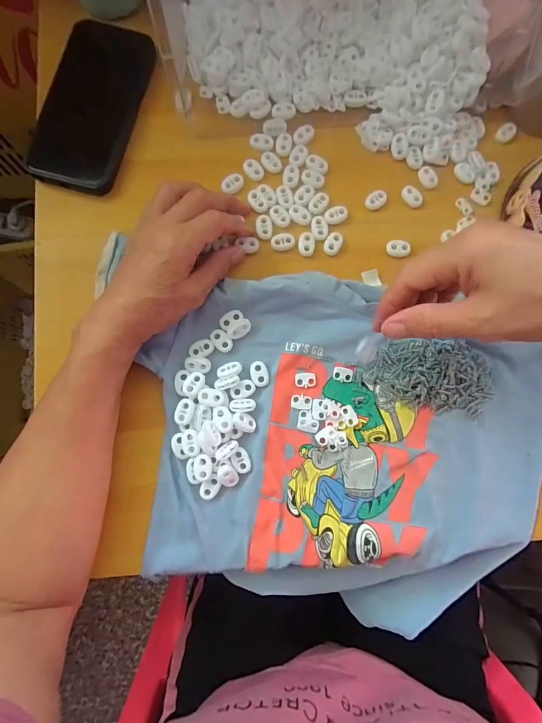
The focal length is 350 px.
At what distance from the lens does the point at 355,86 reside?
33.9cm

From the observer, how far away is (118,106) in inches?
12.98

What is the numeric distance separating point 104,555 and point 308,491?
0.18 m

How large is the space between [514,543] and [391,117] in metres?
0.40

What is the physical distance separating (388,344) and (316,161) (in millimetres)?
189

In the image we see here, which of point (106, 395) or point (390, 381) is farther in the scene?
point (390, 381)

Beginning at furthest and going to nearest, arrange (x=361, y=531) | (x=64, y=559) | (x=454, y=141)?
(x=454, y=141)
(x=361, y=531)
(x=64, y=559)

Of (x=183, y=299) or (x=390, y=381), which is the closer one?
(x=183, y=299)

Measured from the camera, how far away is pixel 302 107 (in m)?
0.34

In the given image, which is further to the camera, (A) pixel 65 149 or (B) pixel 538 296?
(A) pixel 65 149

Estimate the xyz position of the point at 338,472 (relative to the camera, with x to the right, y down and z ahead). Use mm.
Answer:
(60, 98, 312)

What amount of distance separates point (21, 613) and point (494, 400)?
40.2cm

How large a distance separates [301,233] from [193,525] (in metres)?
0.28

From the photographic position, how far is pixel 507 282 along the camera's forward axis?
0.19 metres

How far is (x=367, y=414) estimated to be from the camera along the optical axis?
319mm

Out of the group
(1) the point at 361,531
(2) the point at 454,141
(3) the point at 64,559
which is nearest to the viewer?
(3) the point at 64,559

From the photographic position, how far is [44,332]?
1.040ft

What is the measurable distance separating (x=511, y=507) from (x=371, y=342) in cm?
18.8

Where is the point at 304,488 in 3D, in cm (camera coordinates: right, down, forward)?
(2.9, 11.0, 30.8)

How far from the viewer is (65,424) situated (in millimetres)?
267

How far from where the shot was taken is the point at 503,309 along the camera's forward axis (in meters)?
0.19

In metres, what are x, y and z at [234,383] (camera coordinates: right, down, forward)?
(-0.032, 0.019, 0.311)

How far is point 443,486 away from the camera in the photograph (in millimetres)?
309
